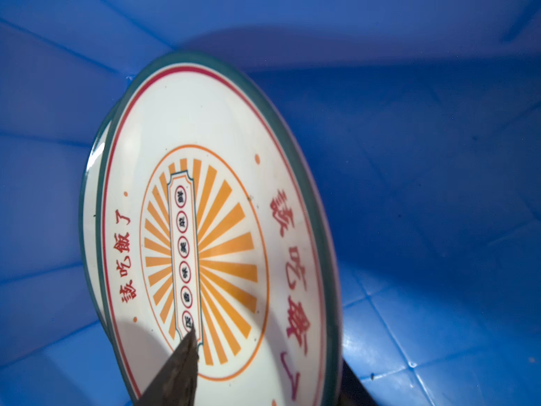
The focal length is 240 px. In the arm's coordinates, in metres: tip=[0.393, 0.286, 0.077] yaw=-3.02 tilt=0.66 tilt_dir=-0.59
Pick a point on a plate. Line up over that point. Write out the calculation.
Plate: pixel (215, 247)
Where the gripper would land: (258, 337)
Gap right in the picture ~ -0.027 m
Gap up in the picture ~ 0.032 m
Picture right, in the arm's axes = (cos(yaw), sin(yaw)) = (cos(-3.02), sin(-3.02)) = (-0.993, -0.121)
Picture up, in the arm's axes = (-sin(yaw), cos(yaw)) = (0.121, -0.993)
Move = gap right * picture right + gap up * picture up = -0.027 * (-0.993, -0.121) + 0.032 * (0.121, -0.993) = (0.031, -0.029) m
Target = tip + move = (0.393, 0.286) + (0.031, -0.029) = (0.424, 0.257) m
Length of the move = sqrt(0.031**2 + (-0.029)**2) = 0.042 m
Lined up before the move (within 0.02 m)? 0.042 >= 0.02, so no
